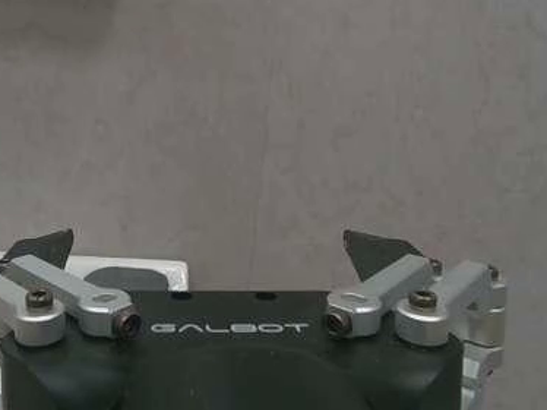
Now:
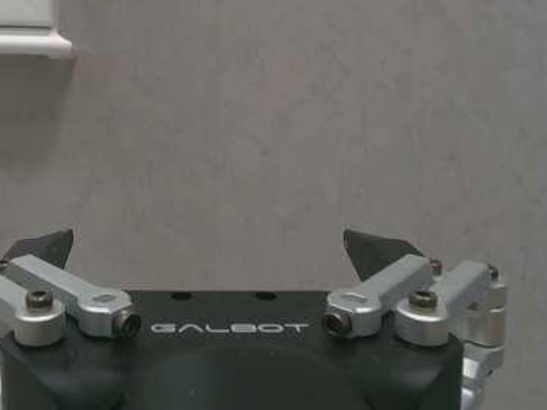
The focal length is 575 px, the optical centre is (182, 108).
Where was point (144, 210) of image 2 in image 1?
[195, 104]
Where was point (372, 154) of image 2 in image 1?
[435, 65]
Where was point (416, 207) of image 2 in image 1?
[475, 123]
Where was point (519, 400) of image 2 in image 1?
out of view
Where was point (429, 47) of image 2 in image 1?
out of view
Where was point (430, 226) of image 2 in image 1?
[488, 144]
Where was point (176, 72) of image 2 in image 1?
out of view
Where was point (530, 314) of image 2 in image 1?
out of view
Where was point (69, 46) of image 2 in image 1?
out of view
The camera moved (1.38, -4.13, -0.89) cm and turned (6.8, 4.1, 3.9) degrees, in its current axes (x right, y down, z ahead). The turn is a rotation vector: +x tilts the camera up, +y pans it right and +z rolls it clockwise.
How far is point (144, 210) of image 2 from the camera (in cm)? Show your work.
Match in image 1: (195, 104)
Lens distortion: small
With the camera's turn undone = (195, 104) rotated by (-6.8, -4.1, -3.9) degrees = (156, 173)
Disparity in y = 173 - 210 = -37 px
Pixels from centre = 173 - 108 = 65 px
Depth = (focal length * move down - pixels from centre * move ahead) / disparity = (575 * (-4.13) - 65 * (-0.89)) / (-37) = (-2374.75 - (-57.85)) / (-37) = -2316.9 / (-37) = 62.6 cm
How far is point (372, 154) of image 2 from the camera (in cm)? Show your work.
Match in image 1: (435, 65)
Lens distortion: small
With the camera's turn undone = (435, 65) rotated by (-6.8, -4.1, -3.9) degrees = (385, 118)
Disparity in y = 118 - 154 = -36 px
Pixels from centre = 118 - 108 = 10 px
Depth = (focal length * move down - pixels from centre * move ahead) / disparity = (575 * (-4.13) - 10 * (-0.89)) / (-36) = (-2374.75 - (-8.9)) / (-36) = -2365.85 / (-36) = 65.7 cm
